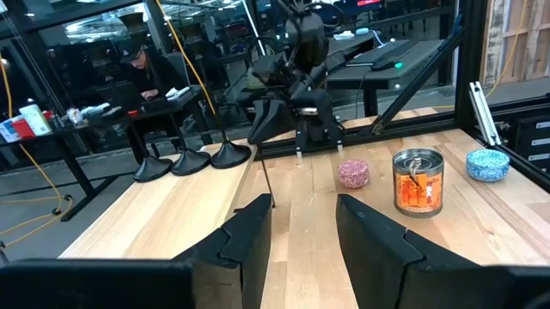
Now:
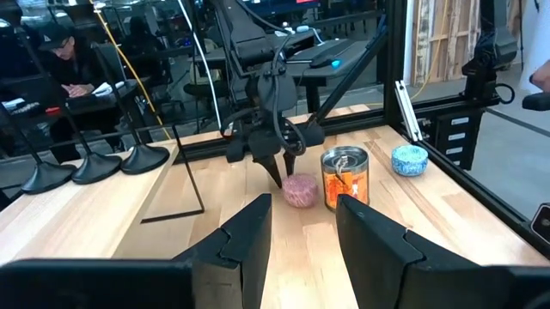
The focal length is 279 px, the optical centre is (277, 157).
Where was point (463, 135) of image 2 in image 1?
[548, 140]
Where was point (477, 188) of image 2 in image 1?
out of view
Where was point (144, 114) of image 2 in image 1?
[205, 117]
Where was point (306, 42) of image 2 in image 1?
[365, 44]
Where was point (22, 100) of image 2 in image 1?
[108, 105]
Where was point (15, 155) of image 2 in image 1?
[98, 152]
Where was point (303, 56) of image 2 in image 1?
[364, 59]
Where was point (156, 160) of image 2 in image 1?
[240, 156]
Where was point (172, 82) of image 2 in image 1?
[229, 87]
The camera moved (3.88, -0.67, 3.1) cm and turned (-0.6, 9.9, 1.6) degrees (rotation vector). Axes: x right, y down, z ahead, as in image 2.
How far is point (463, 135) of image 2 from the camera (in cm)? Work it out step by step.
Match in image 1: (548, 140)
Lens distortion: small
Without the rotation = (548, 140) rotated by (0.6, -9.9, -1.6) degrees = (467, 134)
Disparity in x = 467 - 463 = 4 px, too small to triangulate
Depth by eye ≈ 74.2 cm
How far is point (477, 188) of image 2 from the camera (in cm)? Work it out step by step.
Match in image 1: out of view, so can't triangulate
Depth by eye ≈ 46.1 cm
